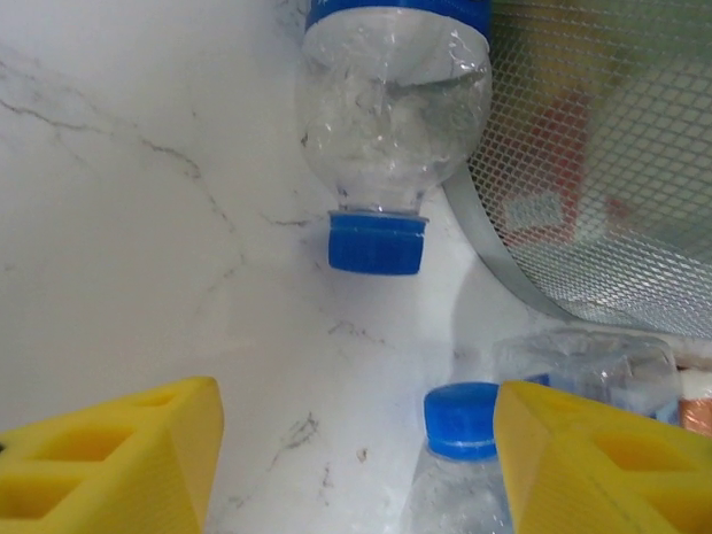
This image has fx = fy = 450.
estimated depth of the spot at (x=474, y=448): 14.5 centimeters
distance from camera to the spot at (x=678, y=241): 12.7 centimeters
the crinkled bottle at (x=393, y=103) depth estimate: 13.2 centimeters
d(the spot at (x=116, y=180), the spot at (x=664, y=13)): 14.6 centimeters
